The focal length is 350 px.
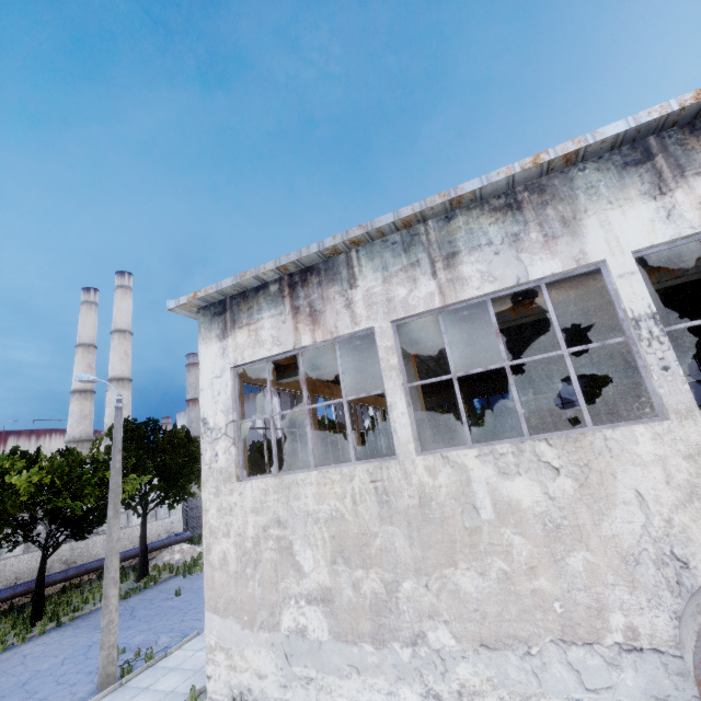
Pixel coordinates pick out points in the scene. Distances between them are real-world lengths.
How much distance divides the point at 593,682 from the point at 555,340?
57.3 feet

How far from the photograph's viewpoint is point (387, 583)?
6059 millimetres

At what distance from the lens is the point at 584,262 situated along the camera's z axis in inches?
231

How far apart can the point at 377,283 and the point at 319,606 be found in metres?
6.29

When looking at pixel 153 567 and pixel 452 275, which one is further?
pixel 153 567

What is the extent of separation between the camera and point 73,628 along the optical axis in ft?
52.2

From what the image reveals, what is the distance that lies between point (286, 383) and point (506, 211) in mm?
8254

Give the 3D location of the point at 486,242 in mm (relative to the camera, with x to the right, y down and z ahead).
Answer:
(2568, -2032, 6602)

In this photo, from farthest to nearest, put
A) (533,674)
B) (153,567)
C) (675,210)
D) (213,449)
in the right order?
1. (153,567)
2. (213,449)
3. (675,210)
4. (533,674)

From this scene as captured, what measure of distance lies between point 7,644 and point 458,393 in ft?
71.0

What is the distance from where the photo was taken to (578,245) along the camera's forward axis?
5953 millimetres

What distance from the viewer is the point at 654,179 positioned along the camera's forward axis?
5711mm

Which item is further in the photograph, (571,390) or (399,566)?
(571,390)

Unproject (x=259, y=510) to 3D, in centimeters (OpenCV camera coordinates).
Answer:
(-192, 337, 736)

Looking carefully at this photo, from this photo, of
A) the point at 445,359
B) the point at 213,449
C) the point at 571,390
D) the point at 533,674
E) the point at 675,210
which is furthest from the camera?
the point at 571,390

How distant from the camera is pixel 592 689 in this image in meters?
4.75

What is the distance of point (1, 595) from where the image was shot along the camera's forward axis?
19062mm

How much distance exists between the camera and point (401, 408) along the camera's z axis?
260 inches

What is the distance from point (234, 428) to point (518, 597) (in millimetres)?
6236

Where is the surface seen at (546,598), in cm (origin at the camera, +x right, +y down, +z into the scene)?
(287, 364, 515)

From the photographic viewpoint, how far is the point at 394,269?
7254 mm

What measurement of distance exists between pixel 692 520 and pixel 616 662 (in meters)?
2.16

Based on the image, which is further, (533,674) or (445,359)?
(445,359)
